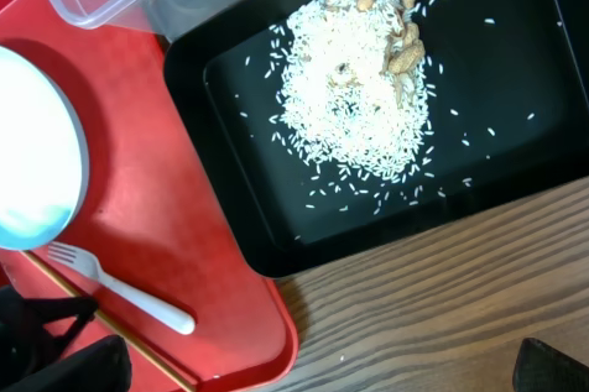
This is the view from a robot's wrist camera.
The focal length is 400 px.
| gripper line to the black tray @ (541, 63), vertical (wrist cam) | up by 2.0 inches |
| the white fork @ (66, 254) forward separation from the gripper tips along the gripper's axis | 10.2 inches |
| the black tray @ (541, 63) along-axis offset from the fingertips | 8.2 inches |
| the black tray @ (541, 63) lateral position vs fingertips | right by 5.7 inches |
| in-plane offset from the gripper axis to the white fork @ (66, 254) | left by 9.8 inches, down by 5.1 inches |
